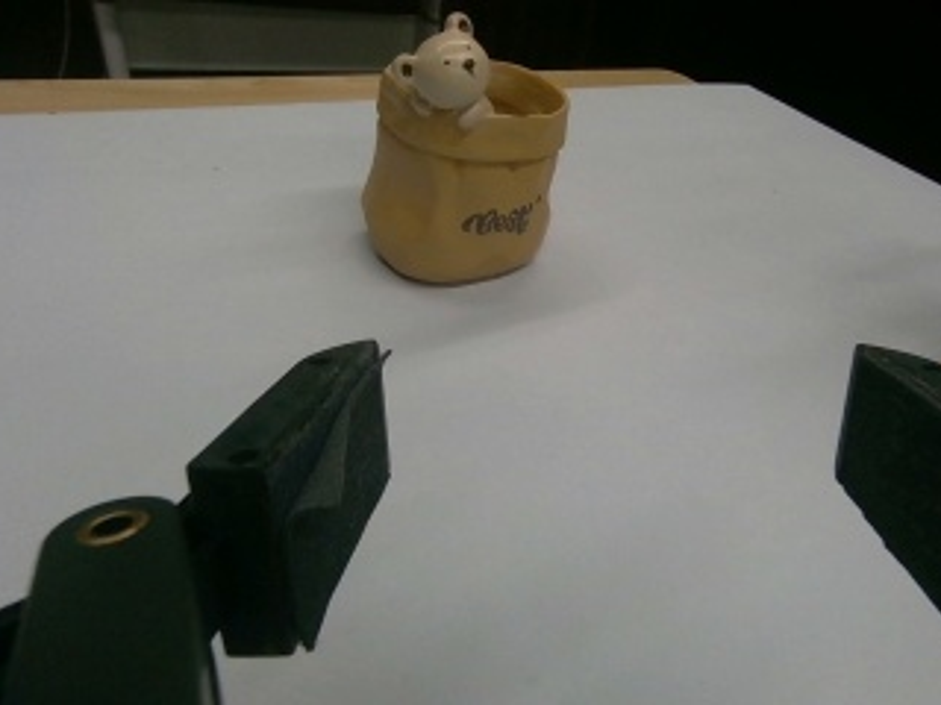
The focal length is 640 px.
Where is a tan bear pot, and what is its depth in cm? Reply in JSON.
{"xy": [457, 189], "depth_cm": 25.3}
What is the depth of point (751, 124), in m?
0.562
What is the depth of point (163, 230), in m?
0.272
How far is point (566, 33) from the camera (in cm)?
173.0
